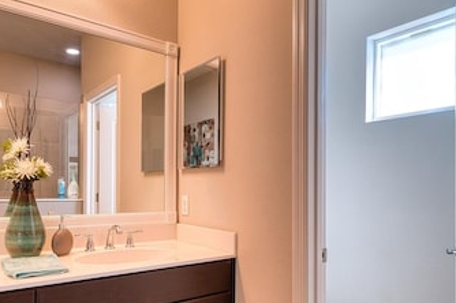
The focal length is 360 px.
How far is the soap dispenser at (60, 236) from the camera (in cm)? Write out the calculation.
Edges: (64, 217), (51, 250)
Physical size ≈ 16.3 cm
Apparent size = √((64 - 51)² + (250 - 217)²) = 35 px
Depth = focal length · physical size / apparent size = 360 · 16.3 / 35 = 167.7 cm
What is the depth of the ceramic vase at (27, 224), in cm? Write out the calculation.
Edges: (25, 180), (25, 257)
Physical size ≈ 32.7 cm
Apparent size = 257 - 180 = 77 px
Depth = focal length · physical size / apparent size = 360 · 32.7 / 77 = 152.9 cm
